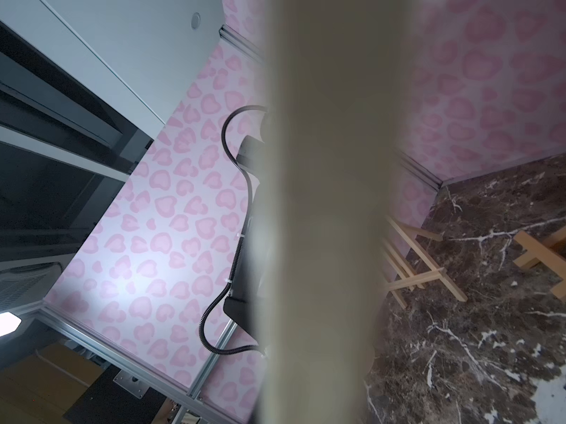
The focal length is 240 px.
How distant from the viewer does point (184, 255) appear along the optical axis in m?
0.83

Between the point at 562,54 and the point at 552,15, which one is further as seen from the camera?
the point at 562,54

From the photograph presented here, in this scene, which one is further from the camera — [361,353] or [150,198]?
[150,198]

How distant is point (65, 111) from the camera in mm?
2302

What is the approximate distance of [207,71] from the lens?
2.873ft

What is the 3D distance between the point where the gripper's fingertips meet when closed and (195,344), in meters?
0.85

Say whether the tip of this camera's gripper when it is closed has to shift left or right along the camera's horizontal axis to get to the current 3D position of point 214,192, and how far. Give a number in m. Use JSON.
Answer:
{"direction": "left", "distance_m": 0.244}

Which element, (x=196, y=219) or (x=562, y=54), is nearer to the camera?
(x=562, y=54)

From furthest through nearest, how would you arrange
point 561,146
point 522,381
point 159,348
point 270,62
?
point 159,348
point 561,146
point 522,381
point 270,62

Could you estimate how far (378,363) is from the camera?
0.64 m

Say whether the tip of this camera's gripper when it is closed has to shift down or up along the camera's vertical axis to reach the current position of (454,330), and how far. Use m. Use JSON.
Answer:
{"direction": "down", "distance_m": 0.183}

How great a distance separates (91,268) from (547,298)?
1144 millimetres

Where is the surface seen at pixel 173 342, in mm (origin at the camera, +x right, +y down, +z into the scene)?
(-358, 402, 802)

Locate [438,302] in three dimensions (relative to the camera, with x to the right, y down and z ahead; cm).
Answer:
(38.1, 20.6, 55.7)

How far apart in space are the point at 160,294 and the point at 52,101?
2385 millimetres

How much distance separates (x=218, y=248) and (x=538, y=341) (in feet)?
2.60

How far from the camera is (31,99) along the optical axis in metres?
2.06

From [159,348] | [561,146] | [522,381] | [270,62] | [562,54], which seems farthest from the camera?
[159,348]

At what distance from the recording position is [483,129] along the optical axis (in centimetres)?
57.9

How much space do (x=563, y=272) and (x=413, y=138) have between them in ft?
1.77

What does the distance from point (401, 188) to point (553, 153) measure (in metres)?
0.42

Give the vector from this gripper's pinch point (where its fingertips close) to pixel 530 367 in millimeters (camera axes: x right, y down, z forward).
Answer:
(367, 168, 240)

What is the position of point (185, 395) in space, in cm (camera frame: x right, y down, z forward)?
(-30.2, 53.6, 75.8)

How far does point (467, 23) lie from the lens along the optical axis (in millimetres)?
427

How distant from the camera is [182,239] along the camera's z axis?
83.6 cm

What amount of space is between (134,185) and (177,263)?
0.946 ft

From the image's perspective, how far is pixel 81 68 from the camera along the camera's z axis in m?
1.72
